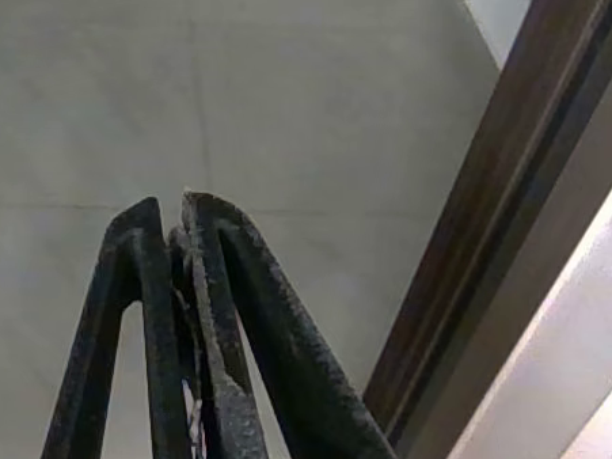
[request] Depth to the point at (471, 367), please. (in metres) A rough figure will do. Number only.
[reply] 0.7
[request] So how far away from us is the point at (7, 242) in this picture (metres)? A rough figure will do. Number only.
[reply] 1.4
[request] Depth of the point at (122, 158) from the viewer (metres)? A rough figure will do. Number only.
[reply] 1.6
